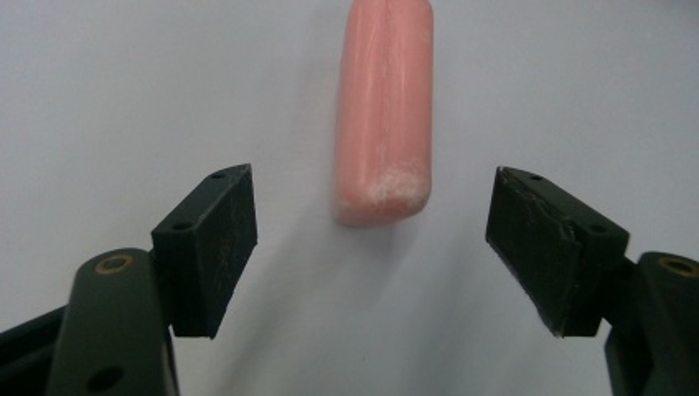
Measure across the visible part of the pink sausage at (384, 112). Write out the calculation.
True size ≈ 3.0 cm
Edges: (339, 112), (431, 113)
Size in pixels = √((431 − 339)² + (113 − 112)²) = 92 px
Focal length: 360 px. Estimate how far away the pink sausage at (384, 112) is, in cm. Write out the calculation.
Depth = focal length × true size ÷ size in pixels = 360 × 3.0 ÷ 92 = 11.7 cm
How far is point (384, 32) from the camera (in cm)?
11.5
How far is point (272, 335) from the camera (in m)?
0.147
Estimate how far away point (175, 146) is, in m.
0.157
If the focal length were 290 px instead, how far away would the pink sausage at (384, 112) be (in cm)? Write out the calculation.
Depth = focal length × true size ÷ size in pixels = 290 × 3.0 ÷ 92 = 9.5 cm
